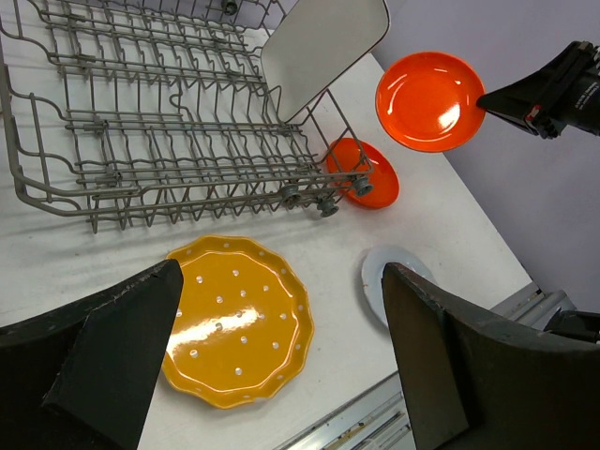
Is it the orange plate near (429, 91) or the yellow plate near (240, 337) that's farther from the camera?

the orange plate

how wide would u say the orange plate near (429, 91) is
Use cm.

13.7 centimetres

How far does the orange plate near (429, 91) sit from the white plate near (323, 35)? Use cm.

17.8 centimetres

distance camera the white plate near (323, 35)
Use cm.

54.6 centimetres

